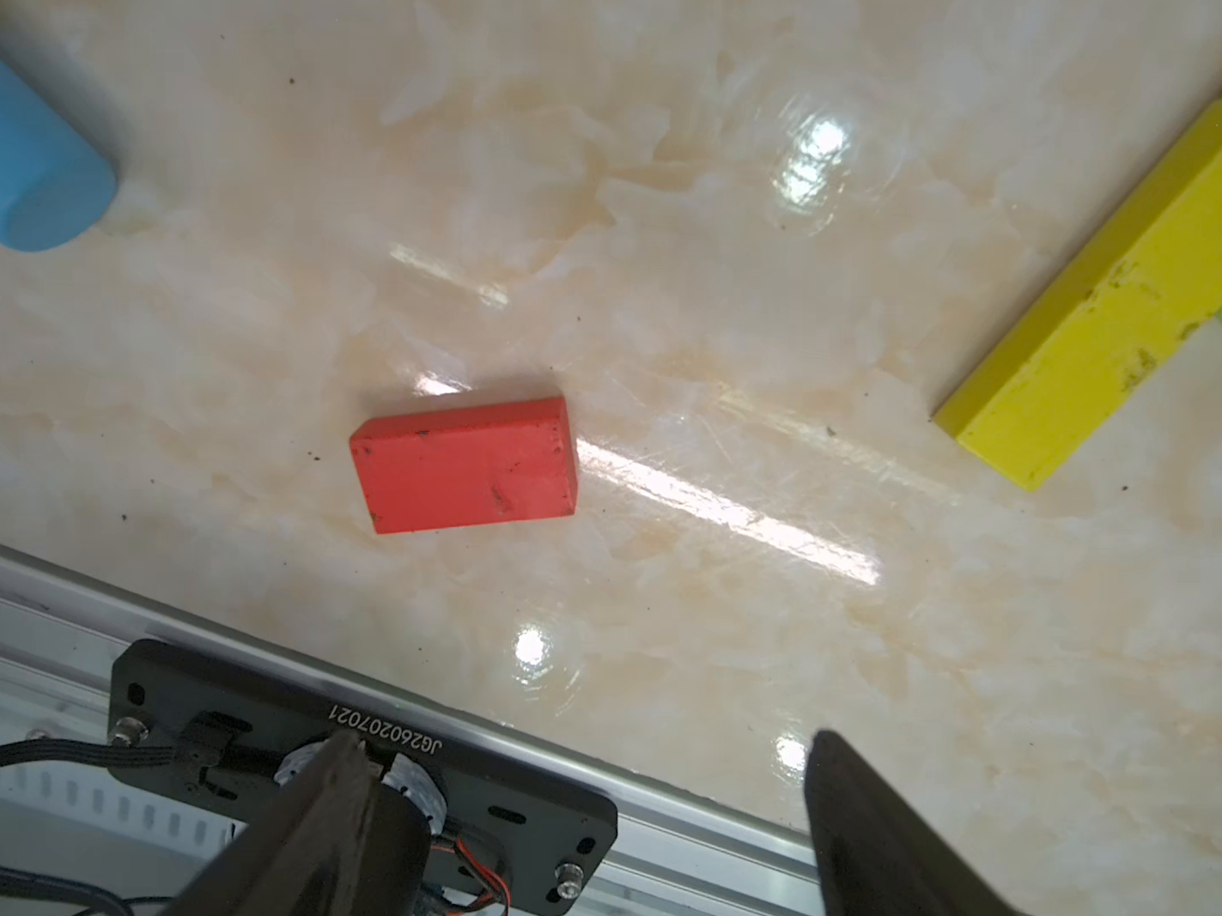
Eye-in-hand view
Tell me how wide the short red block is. Looks like 1.3 in.
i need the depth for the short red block I'd say 6.4 in.
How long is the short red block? Around 2.4 in long.
